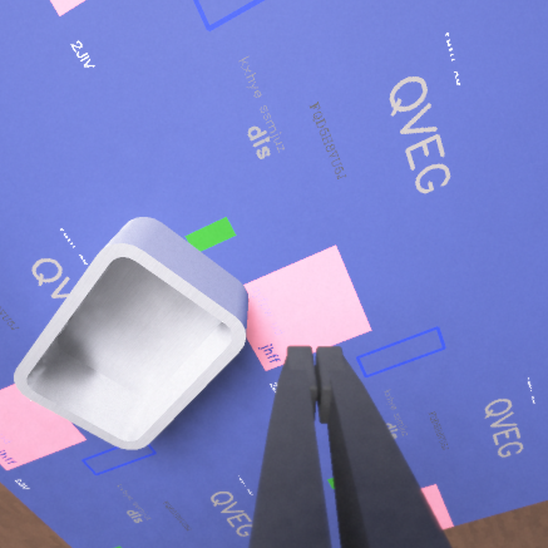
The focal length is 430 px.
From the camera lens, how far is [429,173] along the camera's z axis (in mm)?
233

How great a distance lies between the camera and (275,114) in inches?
8.66

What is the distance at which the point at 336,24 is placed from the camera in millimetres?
205

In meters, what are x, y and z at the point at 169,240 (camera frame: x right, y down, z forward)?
(-0.056, -0.018, 0.231)

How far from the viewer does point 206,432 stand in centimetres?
30.4

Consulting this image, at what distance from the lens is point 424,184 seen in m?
0.236

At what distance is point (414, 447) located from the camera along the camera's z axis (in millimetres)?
314

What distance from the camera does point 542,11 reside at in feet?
0.673

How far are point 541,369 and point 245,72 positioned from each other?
26.1cm

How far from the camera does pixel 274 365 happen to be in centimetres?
28.2

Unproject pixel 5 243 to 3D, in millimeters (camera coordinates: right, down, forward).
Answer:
(-153, -17, 244)
